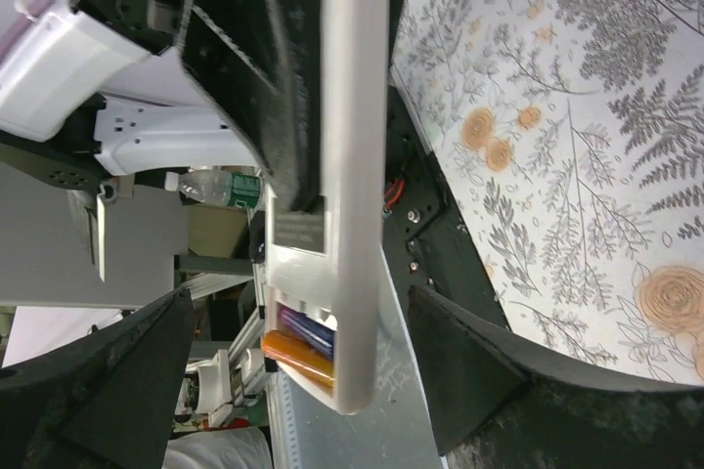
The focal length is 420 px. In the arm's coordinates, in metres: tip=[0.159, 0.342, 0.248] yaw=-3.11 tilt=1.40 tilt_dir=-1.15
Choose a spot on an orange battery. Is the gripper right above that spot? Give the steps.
Orange battery: at (286, 347)
Going straight down, the gripper lands at: (300, 291)
Gap right in the picture ≈ -0.010 m
Gap up in the picture ≈ -0.019 m
Picture right, in the arm's axes = (cos(yaw), sin(yaw)) = (cos(-3.11), sin(-3.11)) = (-1.000, -0.032)
Picture up, in the arm's axes = (-sin(yaw), cos(yaw)) = (0.032, -1.000)
Move = gap right × picture right + gap up × picture up = -0.010 × (-1.000, -0.032) + (-0.019) × (0.032, -1.000) = (0.009, 0.019) m
New position = tip + move = (0.159, 0.342) + (0.009, 0.019) = (0.168, 0.361) m
Length of the move = √(0.009² + 0.019²) = 0.021 m
Lined up (within 0.02 m)? 0.021 ≥ 0.02, so no
